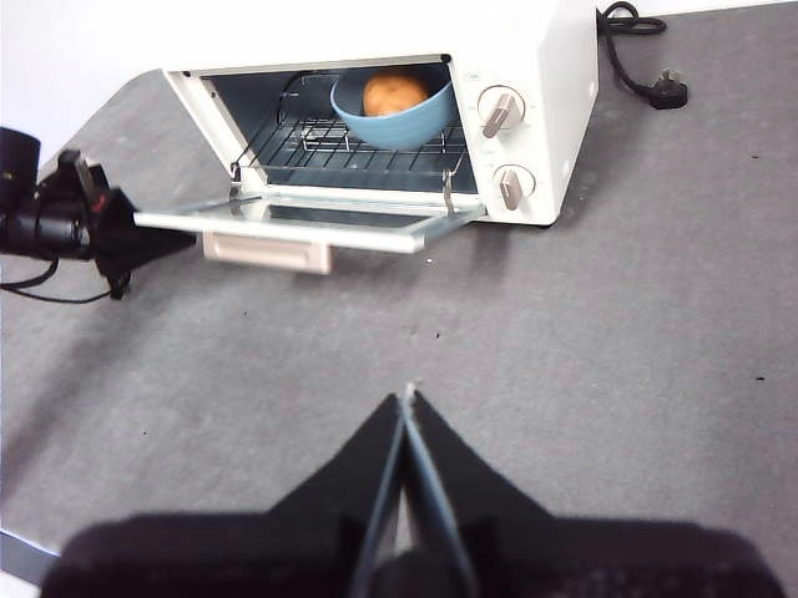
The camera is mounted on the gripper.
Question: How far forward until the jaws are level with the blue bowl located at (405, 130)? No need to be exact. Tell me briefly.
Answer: Around 15 inches to go.

